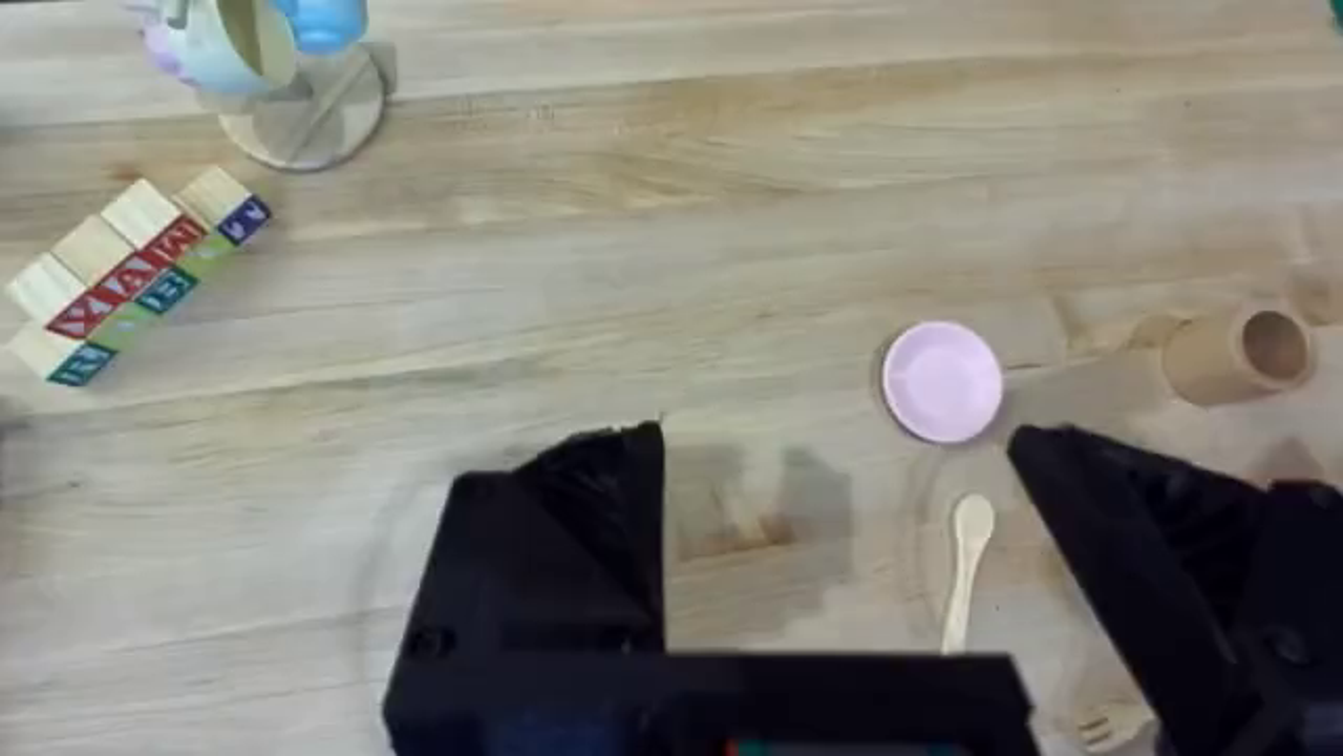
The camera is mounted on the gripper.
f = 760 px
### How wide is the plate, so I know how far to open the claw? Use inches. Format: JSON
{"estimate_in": 3}

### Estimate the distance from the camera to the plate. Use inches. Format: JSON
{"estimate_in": 16}

